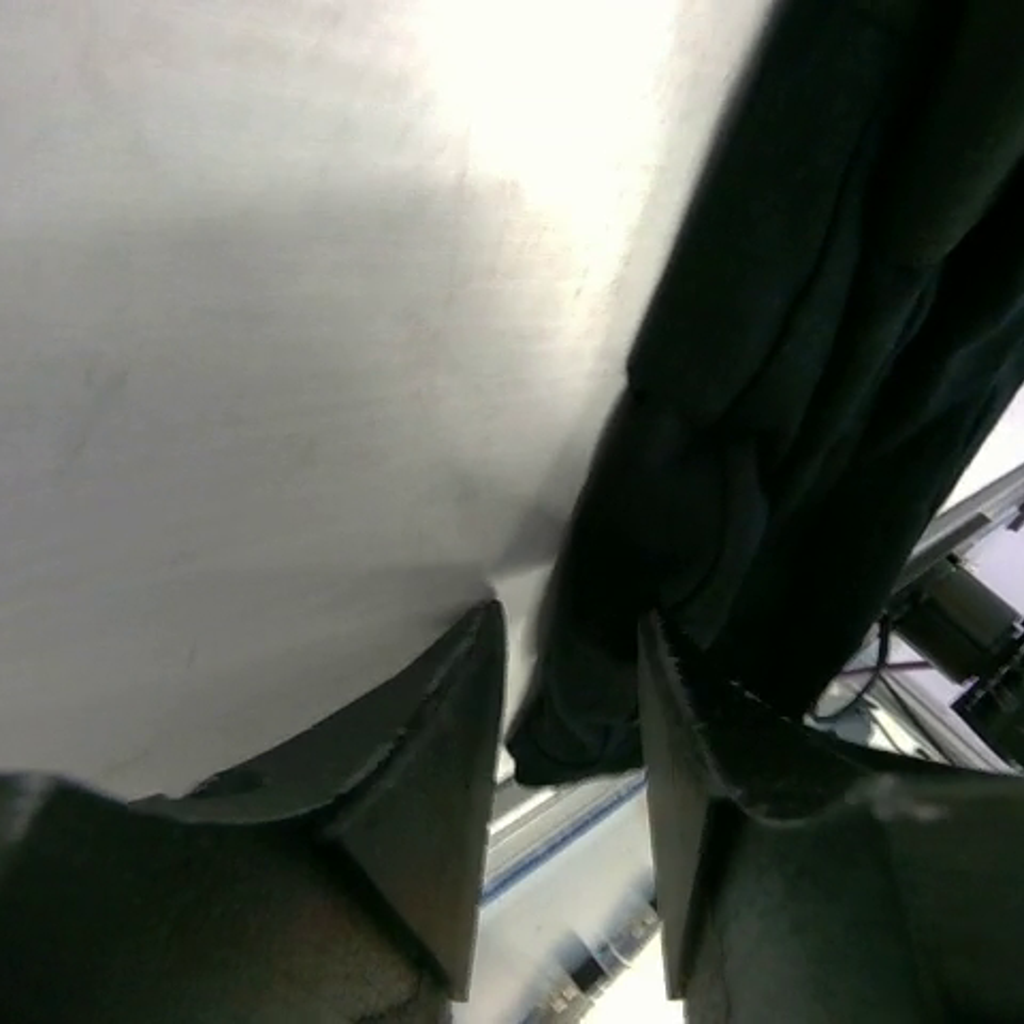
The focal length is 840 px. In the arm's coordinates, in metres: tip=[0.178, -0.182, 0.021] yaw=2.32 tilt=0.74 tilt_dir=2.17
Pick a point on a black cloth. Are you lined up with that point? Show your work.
Black cloth: pixel (935, 176)
Where the gripper would land if lowered straight down: (534, 578)
Offset right in the image ~ 0.059 m
Offset up in the image ~ 0.065 m
Image right, in the arm's axes = (cos(yaw), sin(yaw)) = (cos(2.32), sin(2.32)) = (-0.681, 0.732)
Image up, in the arm's axes = (-sin(yaw), cos(yaw)) = (-0.732, -0.681)
Move = offset right * image right + offset up * image up = 0.059 * (-0.681, 0.732) + 0.065 * (-0.732, -0.681) = (-0.088, -0.001) m
Target = tip + move = (0.178, -0.182) + (-0.088, -0.001) = (0.090, -0.183) m
Distance to move = sqrt((-0.088)**2 + (-0.001)**2) = 0.088 m
Lined up (within 0.02 m)? 0.088 >= 0.02, so no
